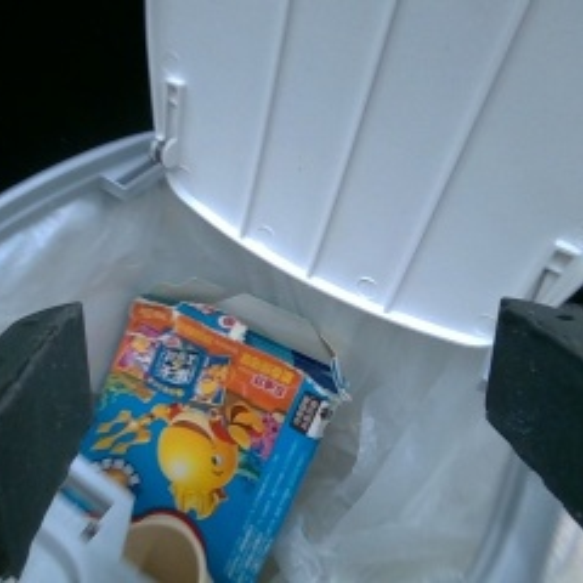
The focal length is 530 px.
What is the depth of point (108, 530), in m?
0.111
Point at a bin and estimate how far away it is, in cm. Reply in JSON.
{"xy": [406, 159], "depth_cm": 16.6}
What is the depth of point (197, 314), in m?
0.269
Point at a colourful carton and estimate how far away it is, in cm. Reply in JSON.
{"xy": [217, 404], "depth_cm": 26.2}
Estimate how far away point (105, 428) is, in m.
0.267
